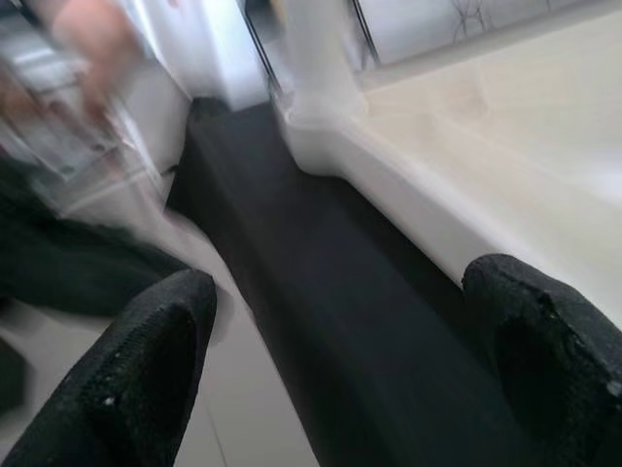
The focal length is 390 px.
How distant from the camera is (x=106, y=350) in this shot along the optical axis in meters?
0.07

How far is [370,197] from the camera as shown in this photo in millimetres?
218

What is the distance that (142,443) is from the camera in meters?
0.06

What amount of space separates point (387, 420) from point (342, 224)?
4.25 inches

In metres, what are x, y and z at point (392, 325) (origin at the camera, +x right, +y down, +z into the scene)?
(0.034, 0.041, 0.166)

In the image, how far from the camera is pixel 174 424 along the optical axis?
0.245 feet

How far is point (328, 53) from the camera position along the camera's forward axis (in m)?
0.24

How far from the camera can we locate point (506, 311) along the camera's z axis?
8.0cm

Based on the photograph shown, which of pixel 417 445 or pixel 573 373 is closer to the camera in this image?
pixel 573 373

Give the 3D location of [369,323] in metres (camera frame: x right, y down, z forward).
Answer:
(0.025, 0.041, 0.169)

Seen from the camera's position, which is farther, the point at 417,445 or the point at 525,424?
the point at 417,445

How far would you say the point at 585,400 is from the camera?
60mm

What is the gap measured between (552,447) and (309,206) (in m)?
0.18

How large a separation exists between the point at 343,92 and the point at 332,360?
0.17 m

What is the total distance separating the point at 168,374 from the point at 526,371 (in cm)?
6.8

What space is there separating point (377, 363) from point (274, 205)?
122 mm

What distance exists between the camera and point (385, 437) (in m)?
0.14

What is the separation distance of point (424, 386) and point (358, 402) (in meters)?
0.03

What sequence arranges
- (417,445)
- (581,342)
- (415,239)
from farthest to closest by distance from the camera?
(415,239), (417,445), (581,342)

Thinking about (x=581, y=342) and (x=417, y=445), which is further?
(x=417, y=445)

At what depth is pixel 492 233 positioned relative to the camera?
0.14 m

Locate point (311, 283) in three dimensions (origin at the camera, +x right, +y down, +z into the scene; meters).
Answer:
(0.000, 0.027, 0.193)

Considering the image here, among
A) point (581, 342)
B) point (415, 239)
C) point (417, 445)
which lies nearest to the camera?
point (581, 342)
